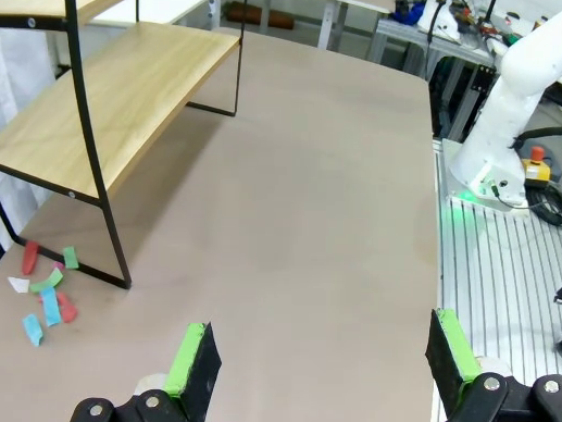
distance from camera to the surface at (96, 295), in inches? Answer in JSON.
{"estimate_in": 17.7}

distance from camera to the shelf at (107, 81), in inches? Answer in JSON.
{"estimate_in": 19.0}

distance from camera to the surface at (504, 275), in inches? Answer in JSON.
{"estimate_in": 29.3}

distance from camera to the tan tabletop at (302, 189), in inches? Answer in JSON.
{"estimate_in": 24.5}

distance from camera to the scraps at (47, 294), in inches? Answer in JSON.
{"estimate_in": 17.0}

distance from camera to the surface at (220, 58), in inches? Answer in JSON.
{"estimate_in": 21.9}

